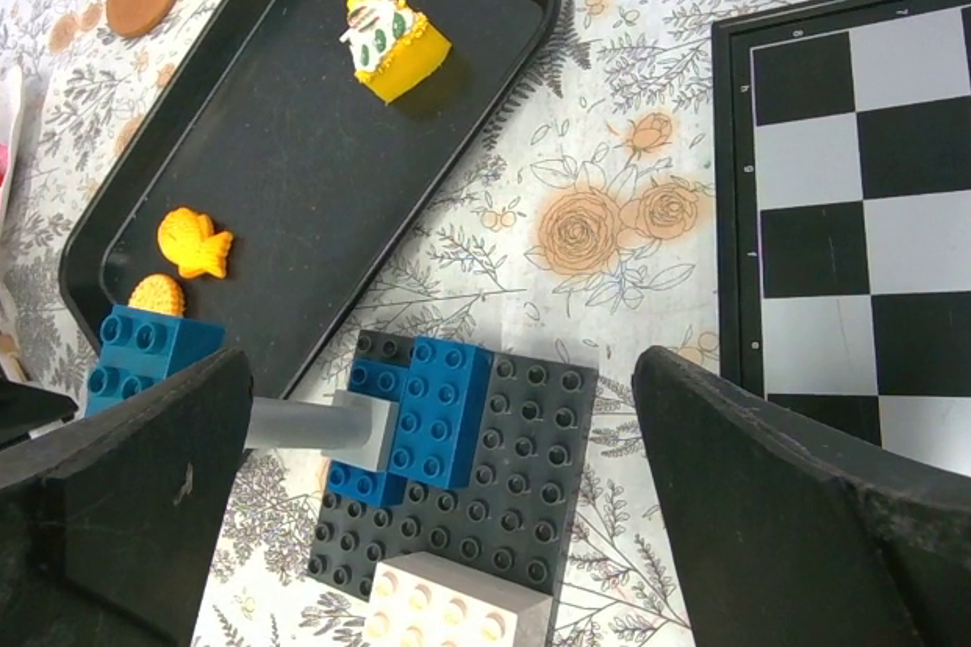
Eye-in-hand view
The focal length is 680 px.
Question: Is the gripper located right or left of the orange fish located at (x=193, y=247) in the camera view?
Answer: Right.

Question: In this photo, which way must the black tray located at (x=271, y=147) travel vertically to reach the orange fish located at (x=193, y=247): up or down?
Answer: Down.

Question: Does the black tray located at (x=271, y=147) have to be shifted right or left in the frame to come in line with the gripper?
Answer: Right.

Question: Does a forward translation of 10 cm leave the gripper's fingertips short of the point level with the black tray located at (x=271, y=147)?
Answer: Yep.

